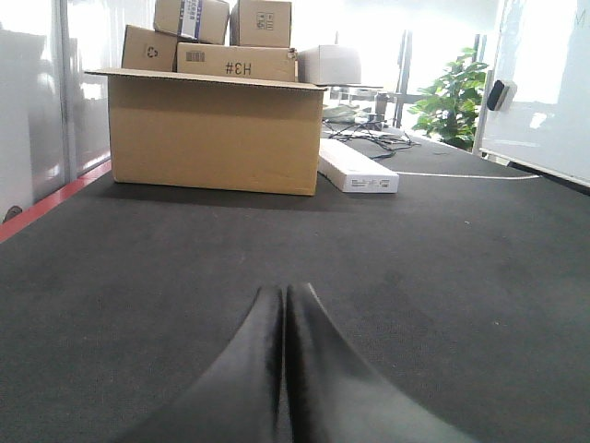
| the surface at (395, 337) distance from viewpoint | 48 centimetres. |
| the surface at (191, 363) distance from viewpoint | 41 centimetres. |
| the surface at (510, 235) distance from viewpoint | 84 centimetres. |
| the surface at (88, 317) distance from viewpoint | 47 centimetres. |
